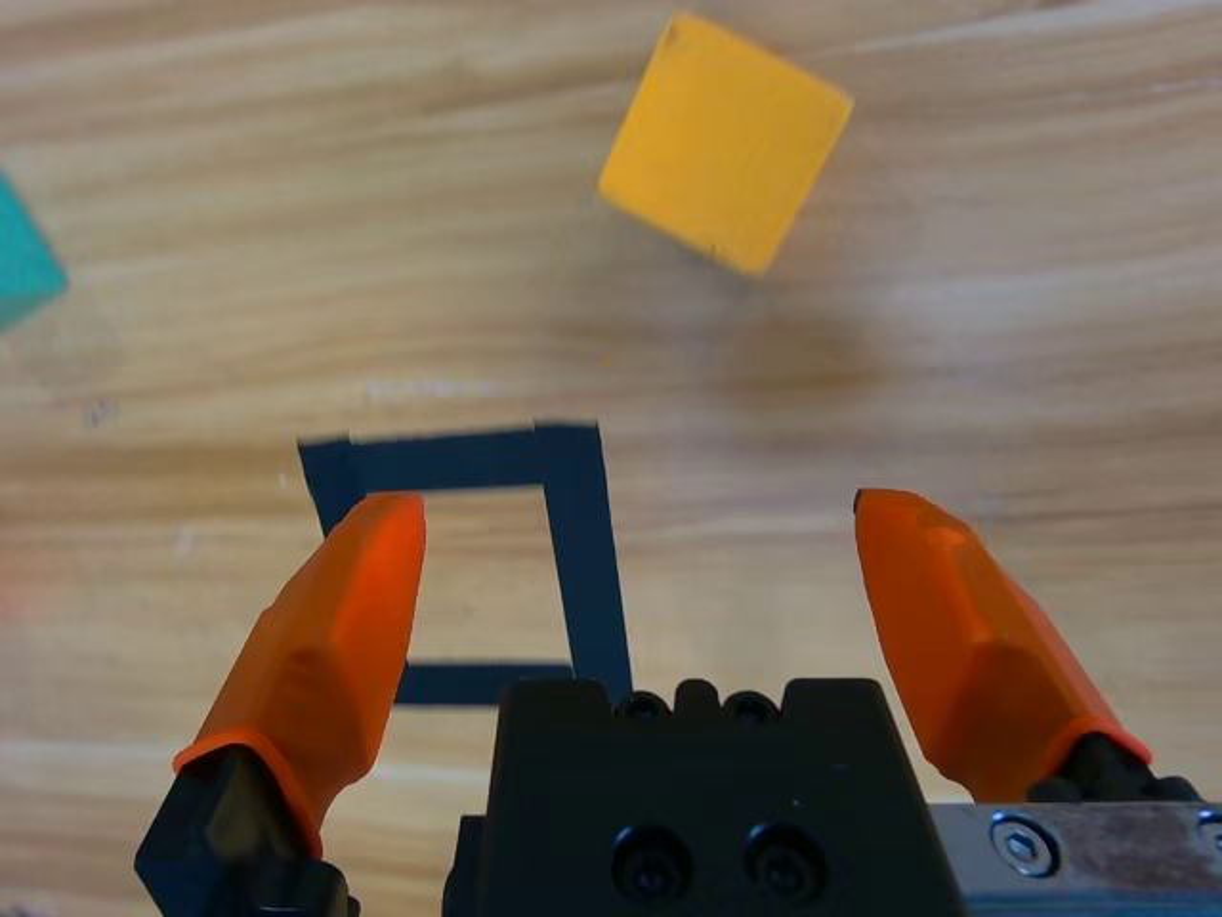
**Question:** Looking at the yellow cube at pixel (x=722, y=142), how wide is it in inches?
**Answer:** The yellow cube at pixel (x=722, y=142): about 1.6in.

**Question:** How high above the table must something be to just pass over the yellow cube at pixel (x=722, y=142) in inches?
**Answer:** It reaches 1.6in.

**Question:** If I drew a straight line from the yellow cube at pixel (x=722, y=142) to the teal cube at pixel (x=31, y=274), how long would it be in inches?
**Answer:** Approximately 9.2in.

